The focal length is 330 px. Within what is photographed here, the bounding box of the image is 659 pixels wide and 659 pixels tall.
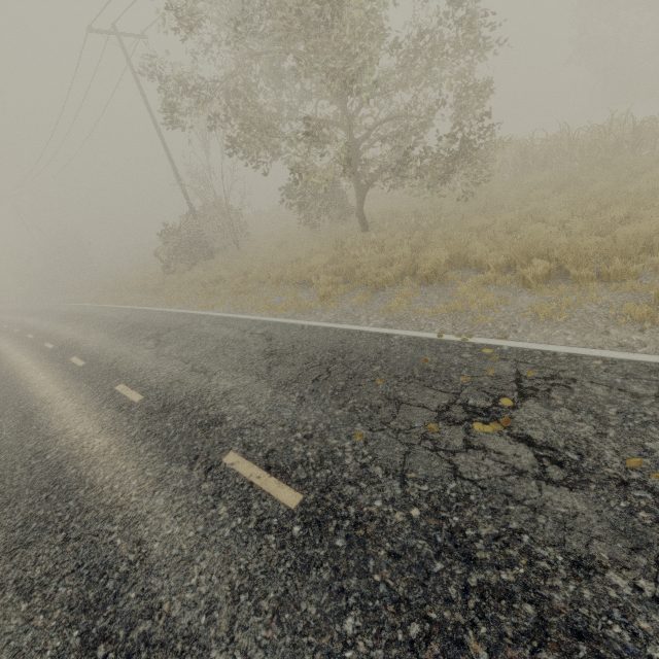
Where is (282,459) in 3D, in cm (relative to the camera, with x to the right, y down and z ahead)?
(-60, 168, 424)

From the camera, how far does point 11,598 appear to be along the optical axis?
12.3ft

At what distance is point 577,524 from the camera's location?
2.66 meters

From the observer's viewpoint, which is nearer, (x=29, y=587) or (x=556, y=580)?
(x=556, y=580)

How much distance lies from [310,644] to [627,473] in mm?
3007

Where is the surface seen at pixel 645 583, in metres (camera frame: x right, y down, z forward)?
(2.15, 1.73, 2.24)

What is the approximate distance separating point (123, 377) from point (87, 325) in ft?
30.4

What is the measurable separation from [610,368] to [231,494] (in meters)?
4.87

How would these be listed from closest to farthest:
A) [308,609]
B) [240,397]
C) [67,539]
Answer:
[308,609]
[67,539]
[240,397]

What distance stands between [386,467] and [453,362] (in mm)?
2085

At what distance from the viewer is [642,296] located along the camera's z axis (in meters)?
5.31

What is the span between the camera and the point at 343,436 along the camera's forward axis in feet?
14.0

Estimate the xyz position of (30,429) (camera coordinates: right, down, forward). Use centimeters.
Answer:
(-674, 226, 743)

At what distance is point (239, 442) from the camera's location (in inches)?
189

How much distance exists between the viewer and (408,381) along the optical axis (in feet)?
16.0

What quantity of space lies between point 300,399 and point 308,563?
2490 millimetres

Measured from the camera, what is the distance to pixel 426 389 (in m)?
4.61

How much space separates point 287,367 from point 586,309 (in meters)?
5.23

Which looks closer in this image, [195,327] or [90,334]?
[195,327]

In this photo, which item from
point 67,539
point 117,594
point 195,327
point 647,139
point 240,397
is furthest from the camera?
point 647,139

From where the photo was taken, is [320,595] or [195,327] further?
[195,327]
